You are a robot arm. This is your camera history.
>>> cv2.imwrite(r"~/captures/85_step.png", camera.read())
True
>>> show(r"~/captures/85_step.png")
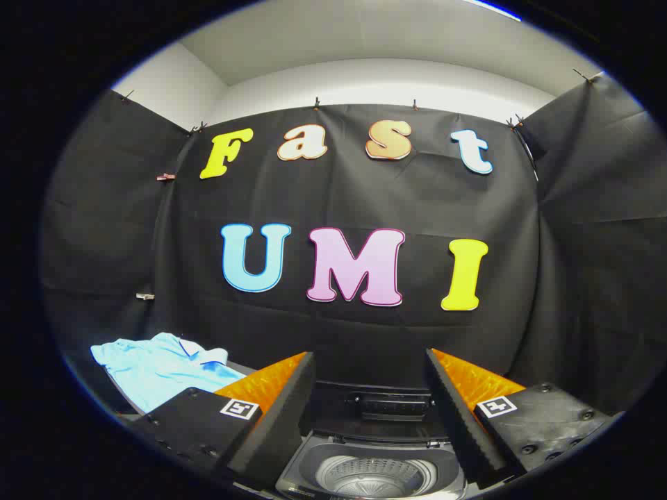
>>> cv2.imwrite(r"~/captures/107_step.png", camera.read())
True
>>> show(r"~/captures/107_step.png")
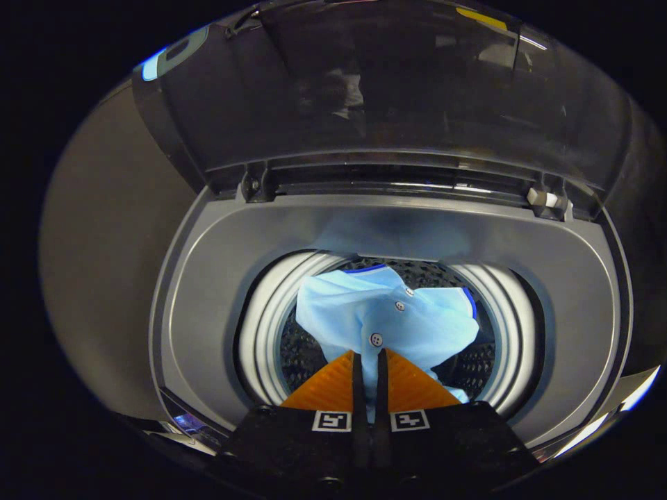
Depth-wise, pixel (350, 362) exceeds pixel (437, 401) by 0.050 m.
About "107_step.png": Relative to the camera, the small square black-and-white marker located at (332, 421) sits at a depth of 0.060 m.
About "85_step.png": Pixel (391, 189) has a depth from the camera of 0.843 m.
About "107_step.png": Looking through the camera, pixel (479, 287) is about 0.160 m away.
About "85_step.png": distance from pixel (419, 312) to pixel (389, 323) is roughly 0.120 m
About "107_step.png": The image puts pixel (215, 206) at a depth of 0.181 m.
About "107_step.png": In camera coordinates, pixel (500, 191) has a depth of 0.125 m.
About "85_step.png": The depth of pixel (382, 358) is 0.763 m.
